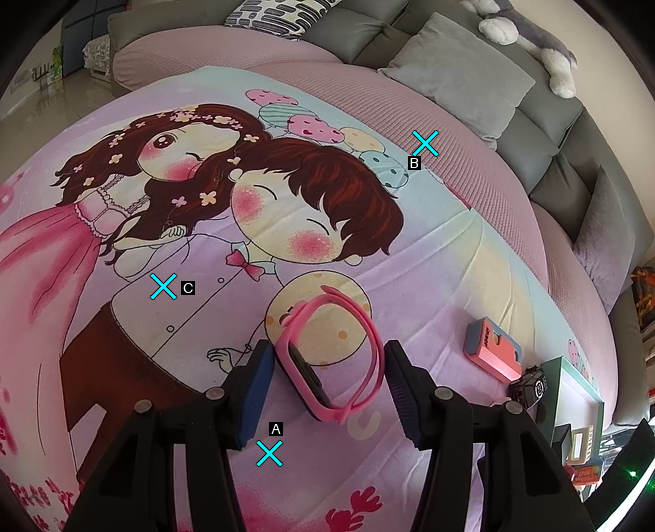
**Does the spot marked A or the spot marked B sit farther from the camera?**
the spot marked B

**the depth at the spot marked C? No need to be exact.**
12 cm

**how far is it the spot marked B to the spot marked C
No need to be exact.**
41 cm

